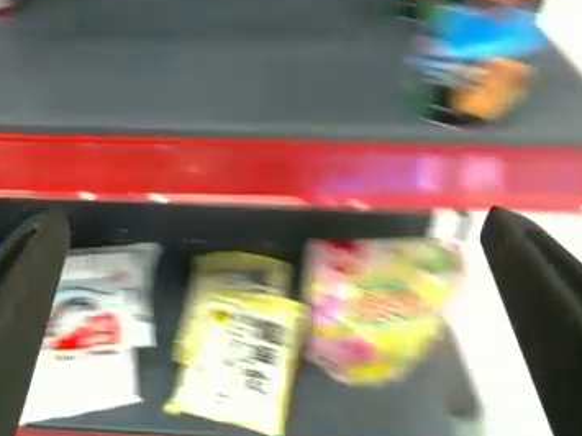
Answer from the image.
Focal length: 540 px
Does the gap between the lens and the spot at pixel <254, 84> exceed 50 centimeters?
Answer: no
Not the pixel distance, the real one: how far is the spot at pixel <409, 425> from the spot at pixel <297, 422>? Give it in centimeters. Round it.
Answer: approx. 13 centimeters
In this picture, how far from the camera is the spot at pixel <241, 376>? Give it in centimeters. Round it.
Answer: approx. 65 centimeters
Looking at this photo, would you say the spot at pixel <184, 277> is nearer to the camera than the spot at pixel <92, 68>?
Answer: no
